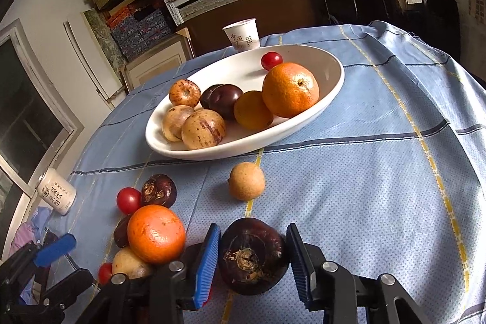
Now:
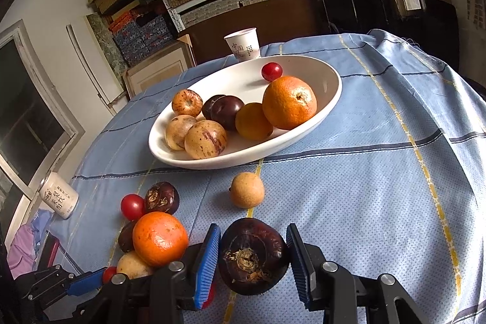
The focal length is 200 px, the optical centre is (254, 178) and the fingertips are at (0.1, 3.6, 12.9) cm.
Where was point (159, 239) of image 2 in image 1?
[154, 234]
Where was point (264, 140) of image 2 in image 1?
[264, 129]
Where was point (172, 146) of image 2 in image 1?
[169, 137]
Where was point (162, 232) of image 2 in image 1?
[157, 226]
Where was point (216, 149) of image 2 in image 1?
[214, 139]
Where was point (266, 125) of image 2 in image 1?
[266, 114]
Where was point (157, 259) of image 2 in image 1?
[153, 255]
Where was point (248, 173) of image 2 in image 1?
[248, 164]
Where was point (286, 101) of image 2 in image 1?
[287, 88]
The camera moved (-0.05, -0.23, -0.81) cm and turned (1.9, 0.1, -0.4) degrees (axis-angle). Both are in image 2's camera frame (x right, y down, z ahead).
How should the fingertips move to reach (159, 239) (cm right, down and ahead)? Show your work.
Same point in image 1: (154, 234)
Lens distortion: too large to triangulate
Depth ≈ 12.5 cm
Right of the camera ≈ -6.7 cm
Down from the camera ≈ 4.3 cm
From the fingertips = (right, down, depth) - fingertips = (-6.7, 4.3, 12.5) - (0.1, 3.6, 12.9) = (-6.8, 0.7, -0.4) cm
If I closed now, would that point be between the fingertips? no
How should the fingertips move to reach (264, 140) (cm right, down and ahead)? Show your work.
Same point in image 1: (264, 129)
Lens distortion: small
Without the rotation = (264, 129) rotated by (-1.9, -0.1, 0.4) degrees = (264, 136)
Parallax in y = 136 - 140 = -4 px, too small to triangulate
Depth ≈ 19.1 cm
Right of the camera = (x - centre x) · depth / focal length = (264 - 254) · 19.1 / 200 = 1.0 cm
Down from the camera = (y - centre y) · depth / focal length = (140 - 178) · 19.1 / 200 = -3.6 cm
From the fingertips = (right, down, depth) - fingertips = (1.0, -3.6, 19.1) - (0.1, 3.6, 12.9) = (0.9, -7.2, 6.2) cm
If I closed now, would that point be between the fingertips? no
